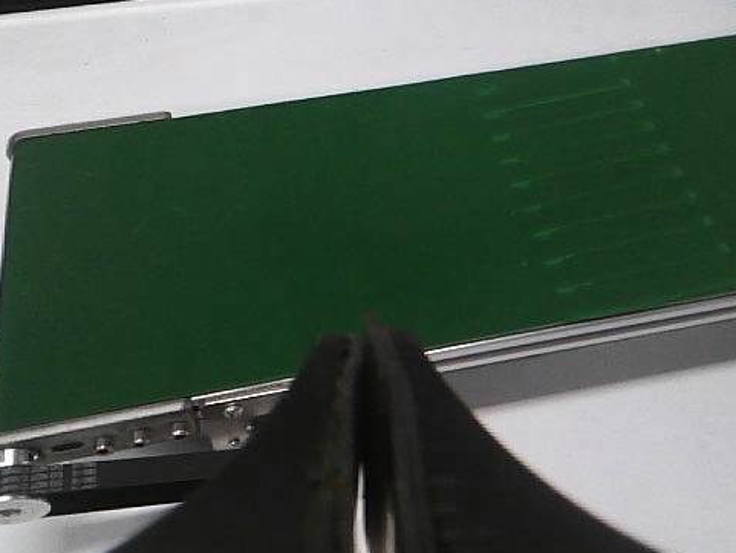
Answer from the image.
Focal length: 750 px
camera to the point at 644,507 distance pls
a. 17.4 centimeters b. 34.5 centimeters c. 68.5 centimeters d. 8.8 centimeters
b. 34.5 centimeters
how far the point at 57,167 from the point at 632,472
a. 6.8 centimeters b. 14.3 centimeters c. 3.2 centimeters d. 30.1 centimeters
d. 30.1 centimeters
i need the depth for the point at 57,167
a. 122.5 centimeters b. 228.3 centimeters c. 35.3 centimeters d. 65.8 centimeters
c. 35.3 centimeters
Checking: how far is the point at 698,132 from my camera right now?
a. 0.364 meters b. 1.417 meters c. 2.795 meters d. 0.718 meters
a. 0.364 meters
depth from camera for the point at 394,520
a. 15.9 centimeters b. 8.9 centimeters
b. 8.9 centimeters
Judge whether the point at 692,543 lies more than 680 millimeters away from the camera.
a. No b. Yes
a. No
